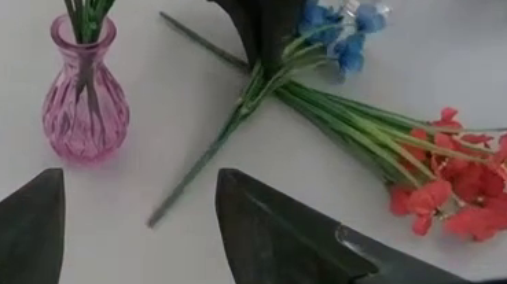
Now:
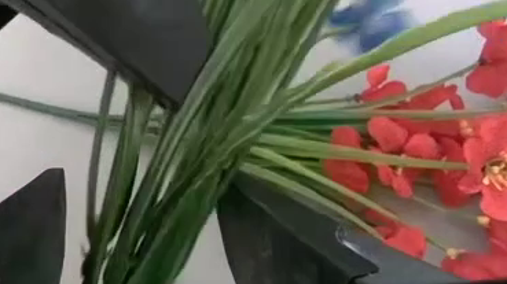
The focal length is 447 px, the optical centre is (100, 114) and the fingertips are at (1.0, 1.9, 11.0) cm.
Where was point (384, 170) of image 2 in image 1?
[434, 157]
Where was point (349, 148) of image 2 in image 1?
[419, 140]
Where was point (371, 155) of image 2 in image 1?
[431, 146]
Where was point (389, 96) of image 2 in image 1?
[450, 127]
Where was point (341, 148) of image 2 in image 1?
[414, 139]
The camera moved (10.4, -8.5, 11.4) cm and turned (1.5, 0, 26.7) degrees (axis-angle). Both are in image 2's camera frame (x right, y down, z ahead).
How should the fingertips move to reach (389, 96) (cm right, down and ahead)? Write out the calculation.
In image 1: (450, 127)
Lens distortion: small
With the camera's turn undone = (450, 127) rotated by (-1.5, 0, -26.7) degrees = (420, -20)
Shift in y = -20 − 96 = -116 px
Pixels from centre = -20 − 114 = -134 px
Depth = (focal length × move down − pixels from centre × move ahead) / shift = (447 × (-8.5) − (-134) × 11.4) / (-116) = (-3799.5 − (-1527.6)) / (-116) = -2271.9 / (-116) = 19.6 cm
Right of the camera = (x − centre x) × depth / focal length = (389 − 100) × 19.6 / 447 = 12.7 cm
Down from the camera = (y − centre y) × depth / focal length = (96 − 114) × 19.6 / 447 = -0.8 cm
From the fingertips = (right, down, depth) − fingertips = (12.7, -0.8, 19.6) − (1.0, 1.9, 11.0) = (11.7, -2.7, 8.6) cm
Between the fingers? no
